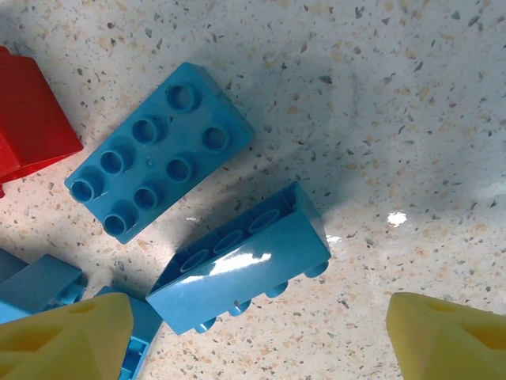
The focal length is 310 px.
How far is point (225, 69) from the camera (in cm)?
11.2
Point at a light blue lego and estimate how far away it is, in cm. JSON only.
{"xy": [273, 243], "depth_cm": 9.6}
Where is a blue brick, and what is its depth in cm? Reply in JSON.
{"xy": [186, 128], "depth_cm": 10.0}
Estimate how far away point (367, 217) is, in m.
0.123
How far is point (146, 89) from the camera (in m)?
0.117
